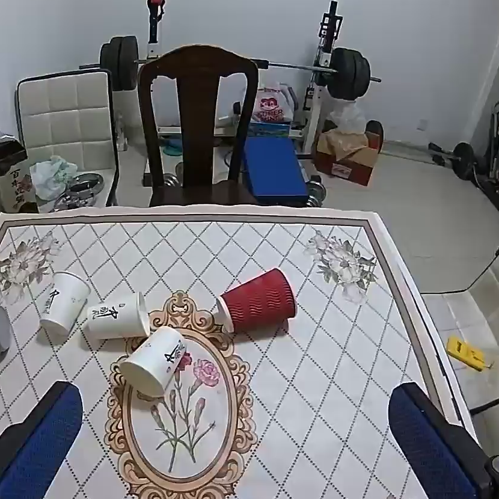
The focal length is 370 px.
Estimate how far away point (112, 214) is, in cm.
77.1
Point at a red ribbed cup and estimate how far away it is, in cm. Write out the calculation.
Position in the image: (259, 303)
Edges: (222, 318), (292, 289)
Apparent size = sqrt((292 - 222)**2 + (318 - 289)**2) = 76 px
True size ~ 11.6 cm
Depth = focal length * true size / apparent size = 370 * 11.6 / 76 = 56.5 cm
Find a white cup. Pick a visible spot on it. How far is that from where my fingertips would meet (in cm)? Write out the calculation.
Where the fingertips would meet: at (237, 381), depth ~ 12.9 cm
White cup: at (148, 368), depth ~ 47.0 cm
Ahead = object depth - fingertip depth = 47.0 - 12.9 = 34.1 cm
Right of the fingertips ~ -11.3 cm
Down from the fingertips ~ 8.1 cm
Distance = sqrt(ahead**2 + right**2 + down**2) = sqrt(34.1**2 + (-11.3)**2 + 8.1**2) = 36.8 cm
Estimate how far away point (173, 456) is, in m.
0.459
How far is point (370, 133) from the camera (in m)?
2.165
